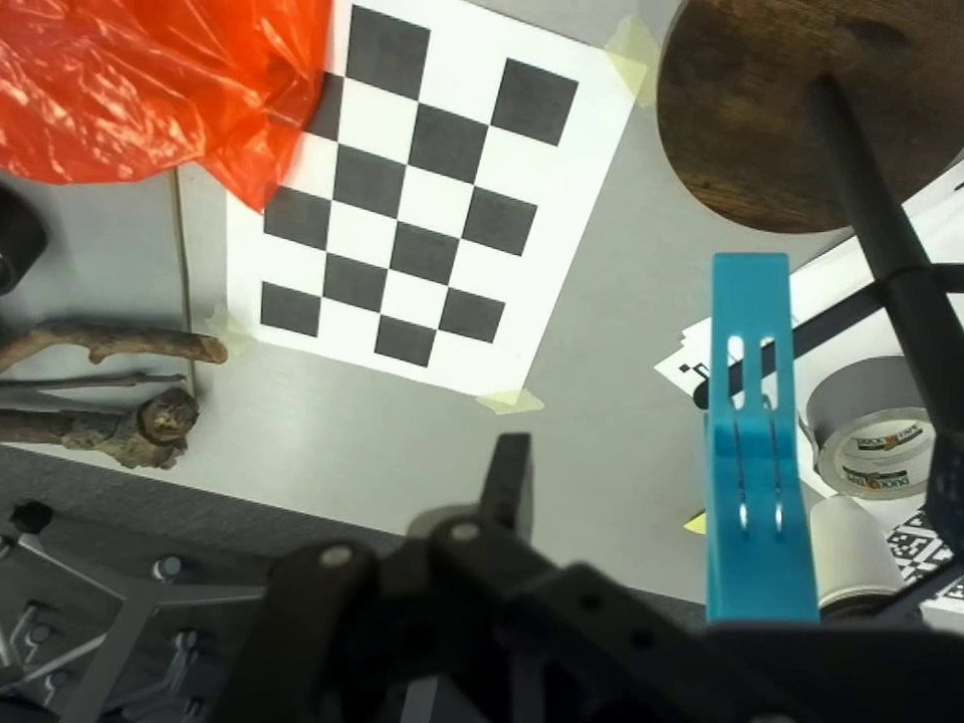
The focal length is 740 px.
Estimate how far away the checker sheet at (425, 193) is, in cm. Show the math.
Actual span: about 17.4 cm
Opposite edges: (301, 145), (575, 252)
Apparent span = sqrt((575 - 301)^2 + (252 - 145)^2) = 294 px
Distance = focal length * actual span / apparent span = 740 * 17.4 / 294 = 43.8 cm
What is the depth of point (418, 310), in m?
0.51
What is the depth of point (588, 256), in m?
0.47
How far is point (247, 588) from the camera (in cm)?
222.8
